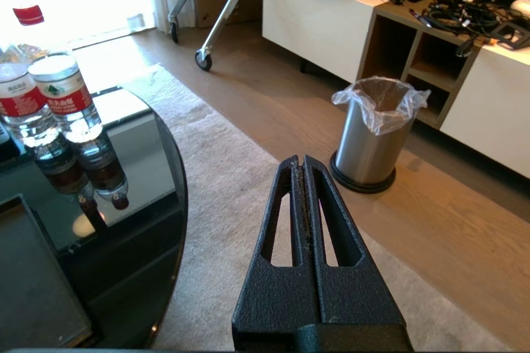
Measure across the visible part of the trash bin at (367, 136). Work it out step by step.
Physical span: about 36.7 cm
Endpoints: (351, 189), (386, 78)
Span in pixels = sqrt((386 - 351)^2 + (189 - 78)^2) = 116 px
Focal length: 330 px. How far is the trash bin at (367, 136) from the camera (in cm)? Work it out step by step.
Distance from the camera = focal length * physical span / span in pixels = 330 * 36.7 / 116 = 104.4 cm
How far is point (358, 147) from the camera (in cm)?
101.7
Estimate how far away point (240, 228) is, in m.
0.983
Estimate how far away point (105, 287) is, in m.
0.375
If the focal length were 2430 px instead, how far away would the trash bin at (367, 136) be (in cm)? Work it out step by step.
Distance from the camera = focal length * physical span / span in pixels = 2430 * 36.7 / 116 = 768.8 cm
